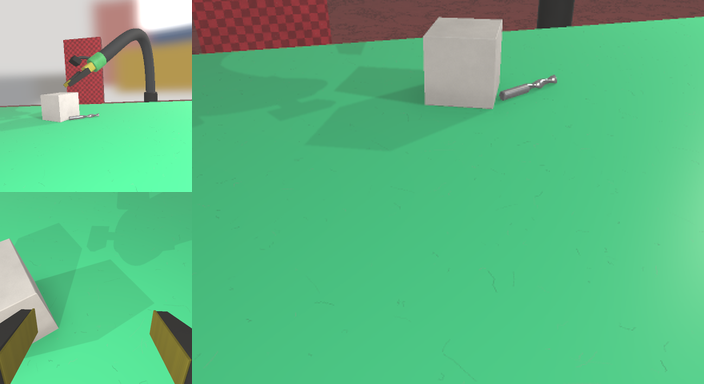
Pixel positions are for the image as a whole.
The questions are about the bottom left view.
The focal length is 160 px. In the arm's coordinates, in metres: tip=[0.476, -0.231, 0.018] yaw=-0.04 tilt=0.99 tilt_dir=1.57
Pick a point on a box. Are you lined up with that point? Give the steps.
Box: at (0, 291)
Going straight down, the gripper lands at: (98, 358)
Error right in the image ≈ -0.089 m
Error up in the image ≈ 0.040 m
Image right, in the arm's axes = (cos(yaw), sin(yaw)) = (cos(-0.04), sin(-0.04)) = (0.999, -0.040)
Image up, in the arm's axes = (-sin(yaw), cos(yaw)) = (0.040, 0.999)
Move = error right × image right + error up × image up = -0.089 × (0.999, -0.040) + 0.040 × (0.040, 0.999) = (-0.087, 0.044) m
New position = tip + move = (0.476, -0.231) + (-0.087, 0.044) = (0.389, -0.187) m
Distance to move = √((-0.087)² + 0.044²) = 0.097 m
Lined up (within 0.02 m)? 0.097 ≥ 0.02, so no
